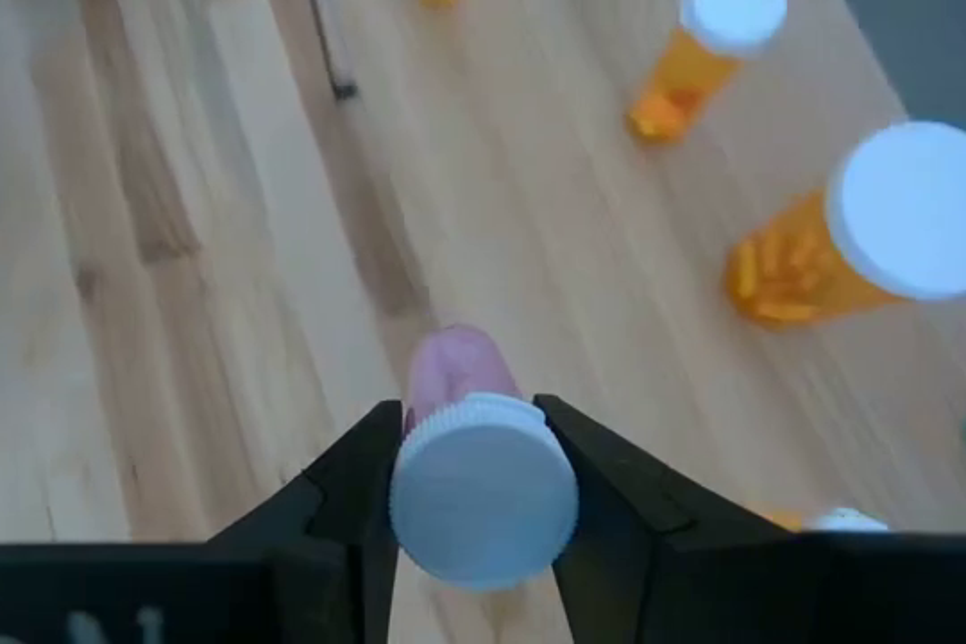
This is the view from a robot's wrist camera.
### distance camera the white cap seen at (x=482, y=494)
79mm

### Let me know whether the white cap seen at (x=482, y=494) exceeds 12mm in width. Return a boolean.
True

